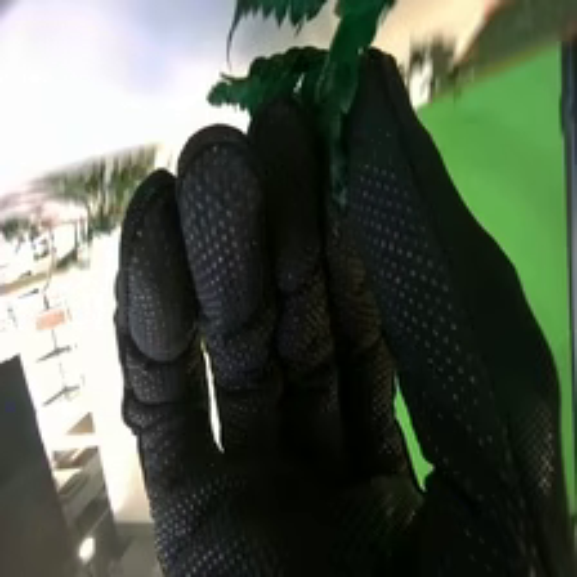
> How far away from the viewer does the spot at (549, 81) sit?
42.4cm
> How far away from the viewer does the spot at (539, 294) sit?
47.5cm
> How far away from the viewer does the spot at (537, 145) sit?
44.5cm
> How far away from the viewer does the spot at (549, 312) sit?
47.2cm
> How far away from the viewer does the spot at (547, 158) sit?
44.3cm
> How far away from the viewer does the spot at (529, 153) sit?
45.0cm
